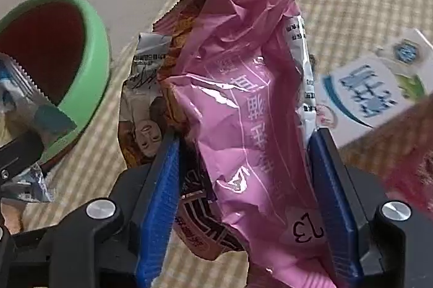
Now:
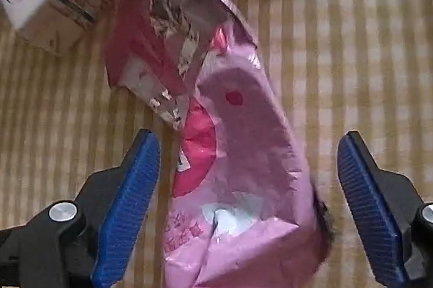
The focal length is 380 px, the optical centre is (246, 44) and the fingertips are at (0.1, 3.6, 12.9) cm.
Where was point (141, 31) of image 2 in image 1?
[408, 176]
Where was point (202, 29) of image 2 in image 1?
out of view
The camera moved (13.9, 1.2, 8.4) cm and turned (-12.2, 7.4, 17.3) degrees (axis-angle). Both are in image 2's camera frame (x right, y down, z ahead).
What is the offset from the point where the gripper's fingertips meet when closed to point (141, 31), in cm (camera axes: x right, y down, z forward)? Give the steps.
In image 1: (408, 176)
Lens distortion: too large to triangulate
Depth ~ 16.2 cm
Right of the camera = (x - centre x) * depth / focal length = (141 - 246) * 16.2 / 380 = -4.5 cm
Down from the camera = (y - centre y) * depth / focal length = (31 - 44) * 16.2 / 380 = -0.6 cm
Offset = (right, down, depth) - fingertips = (-4.5, -0.6, 16.2) - (0.1, 3.6, 12.9) = (-4.6, -4.2, 3.3) cm
Would the fingertips close on that exact spot? no
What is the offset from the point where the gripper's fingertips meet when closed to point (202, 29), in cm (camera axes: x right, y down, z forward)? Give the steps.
In image 1: out of view, so can't triangulate
Depth ~ 14.1 cm
Right of the camera = (x - centre x) * depth / focal length = (202 - 246) * 14.1 / 380 = -1.6 cm
Down from the camera = (y - centre y) * depth / focal length = (29 - 44) * 14.1 / 380 = -0.6 cm
Offset = (right, down, depth) - fingertips = (-1.6, -0.6, 14.1) - (0.1, 3.6, 12.9) = (-1.7, -4.2, 1.2) cm
Would the fingertips close on that exact spot? no
